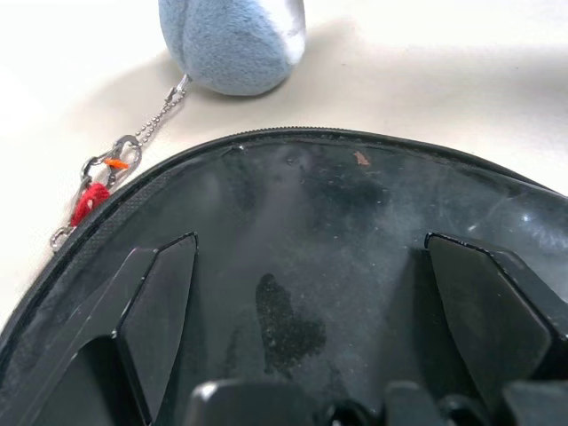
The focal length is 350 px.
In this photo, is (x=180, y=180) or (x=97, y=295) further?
(x=180, y=180)

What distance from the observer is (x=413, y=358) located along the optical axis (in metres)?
0.09

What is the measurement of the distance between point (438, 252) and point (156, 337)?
0.08 meters

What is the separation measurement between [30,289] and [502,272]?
0.12 meters

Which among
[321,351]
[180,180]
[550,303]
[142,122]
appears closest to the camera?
[550,303]

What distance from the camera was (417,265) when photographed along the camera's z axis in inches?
4.07

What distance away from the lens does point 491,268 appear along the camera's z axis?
0.238ft

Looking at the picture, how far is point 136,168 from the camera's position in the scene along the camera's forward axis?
0.15 metres

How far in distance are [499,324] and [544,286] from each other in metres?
0.01

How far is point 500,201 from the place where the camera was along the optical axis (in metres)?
0.11

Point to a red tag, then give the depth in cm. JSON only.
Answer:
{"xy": [87, 200], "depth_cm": 13.7}

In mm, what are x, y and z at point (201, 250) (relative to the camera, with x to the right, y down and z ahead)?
(-25, 11, 108)

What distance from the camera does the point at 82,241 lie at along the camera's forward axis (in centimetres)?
11.3

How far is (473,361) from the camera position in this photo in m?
0.08

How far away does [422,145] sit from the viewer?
0.13 metres

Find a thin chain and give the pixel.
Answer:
(164, 106)

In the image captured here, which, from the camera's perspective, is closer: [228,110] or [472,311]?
[472,311]

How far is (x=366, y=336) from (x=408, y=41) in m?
0.18

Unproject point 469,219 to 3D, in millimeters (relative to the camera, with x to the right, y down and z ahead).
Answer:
(59, 2, 111)
